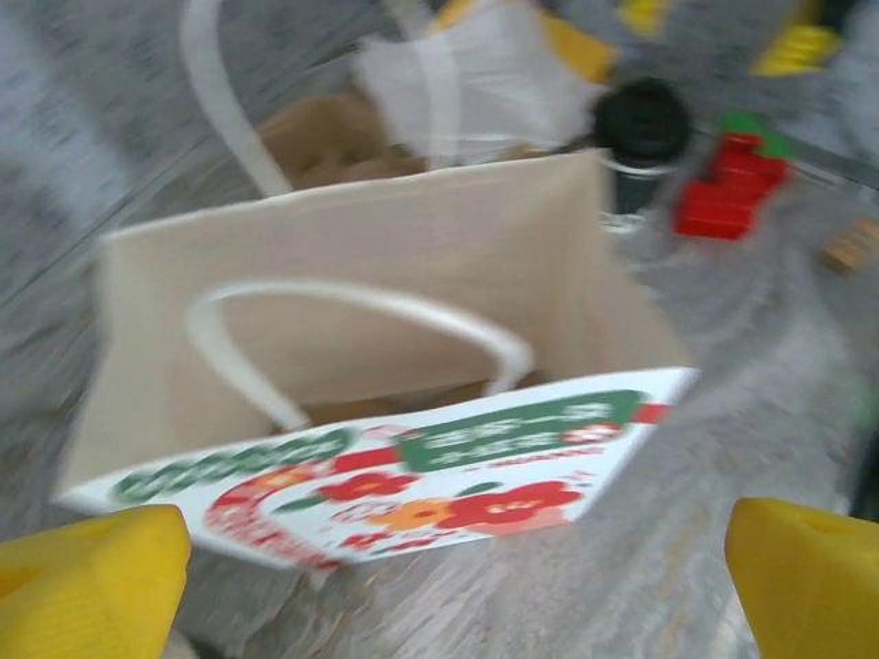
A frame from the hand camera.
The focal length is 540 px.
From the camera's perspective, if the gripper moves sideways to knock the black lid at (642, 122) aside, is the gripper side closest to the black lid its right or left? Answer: right
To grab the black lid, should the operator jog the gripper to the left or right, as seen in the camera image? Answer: right
